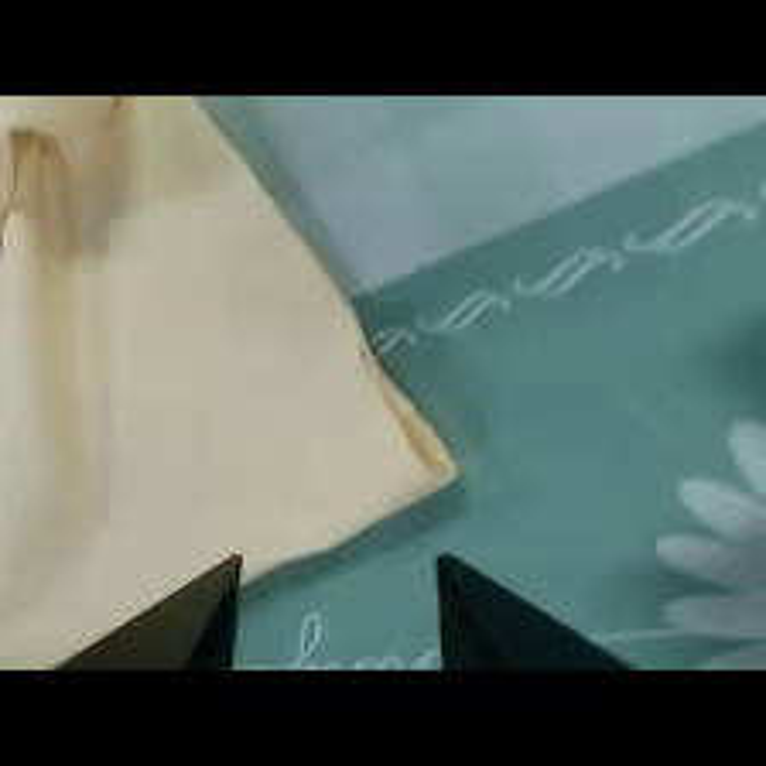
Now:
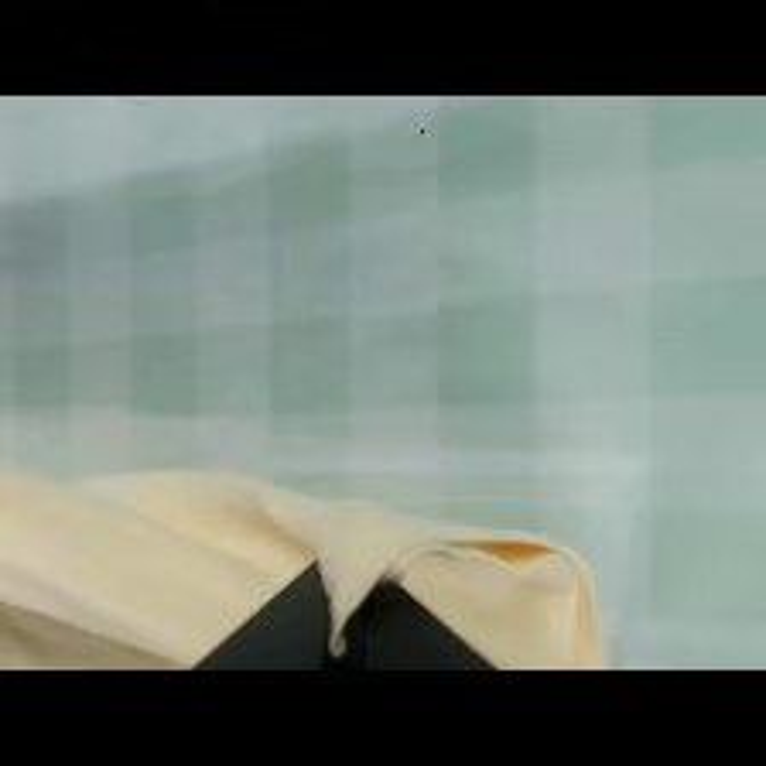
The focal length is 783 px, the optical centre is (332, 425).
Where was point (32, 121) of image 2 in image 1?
out of view
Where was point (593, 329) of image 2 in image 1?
out of view
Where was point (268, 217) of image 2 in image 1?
out of view
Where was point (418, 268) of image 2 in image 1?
out of view
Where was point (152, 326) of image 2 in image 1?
out of view
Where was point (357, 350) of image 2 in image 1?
out of view
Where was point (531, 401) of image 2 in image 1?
out of view
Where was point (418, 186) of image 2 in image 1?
out of view
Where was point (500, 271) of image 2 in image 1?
out of view
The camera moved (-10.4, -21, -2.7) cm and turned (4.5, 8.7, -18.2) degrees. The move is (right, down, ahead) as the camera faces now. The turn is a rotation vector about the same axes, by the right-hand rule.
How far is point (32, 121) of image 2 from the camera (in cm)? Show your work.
Same point in image 1: out of view, so can't triangulate
Estimated depth: about 41.6 cm
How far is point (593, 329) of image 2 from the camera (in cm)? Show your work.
Same point in image 1: out of view, so can't triangulate
Estimated depth: about 29.2 cm
